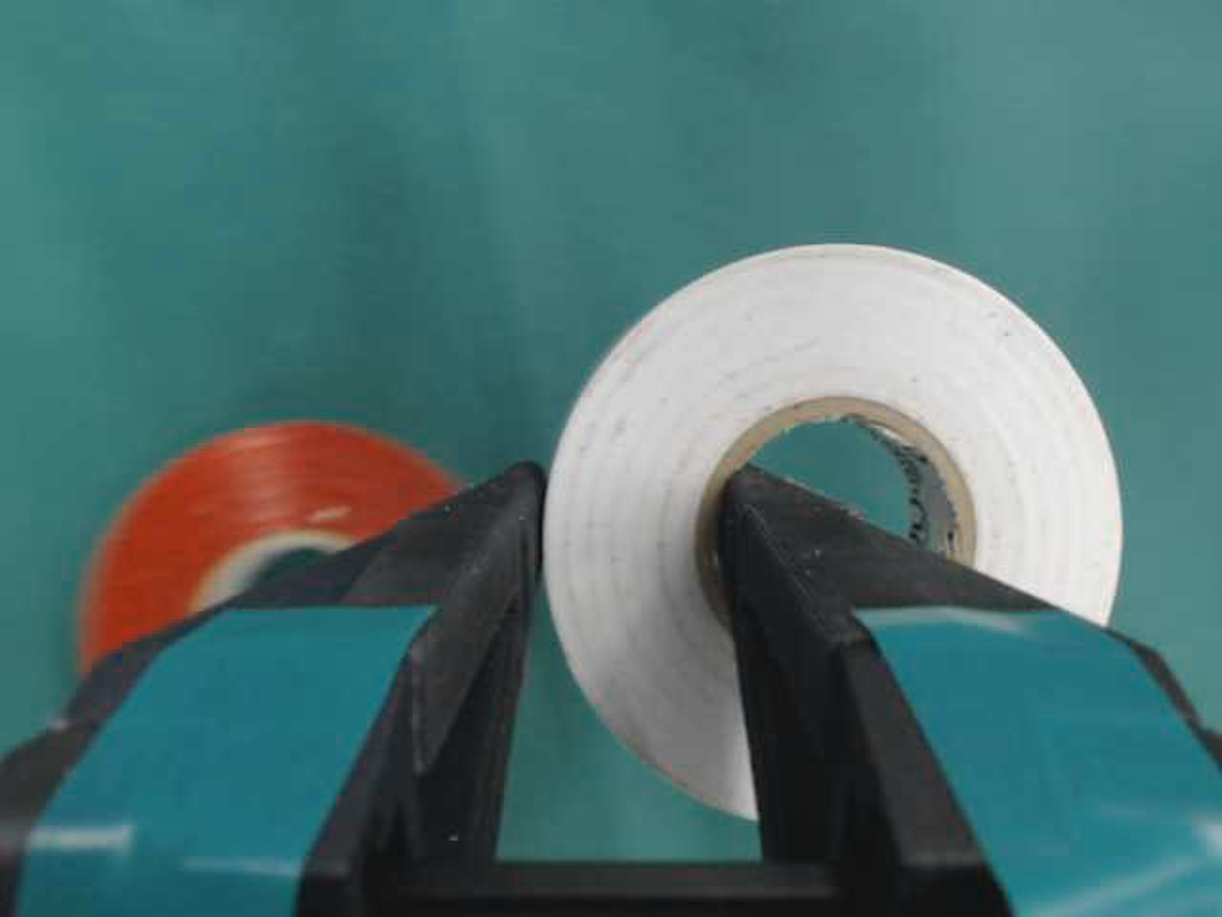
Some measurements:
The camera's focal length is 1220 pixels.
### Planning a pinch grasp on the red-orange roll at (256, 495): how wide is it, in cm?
I'd say 2.4 centimetres.

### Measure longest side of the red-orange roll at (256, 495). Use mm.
close to 58 millimetres

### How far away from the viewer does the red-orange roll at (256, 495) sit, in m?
I'd estimate 0.212 metres.

